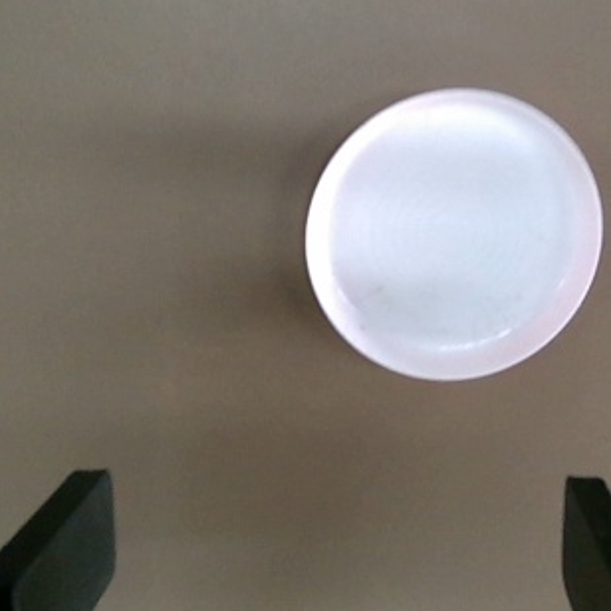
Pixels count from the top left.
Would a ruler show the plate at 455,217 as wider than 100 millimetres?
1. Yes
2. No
1. Yes
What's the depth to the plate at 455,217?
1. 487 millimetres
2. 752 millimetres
1. 487 millimetres
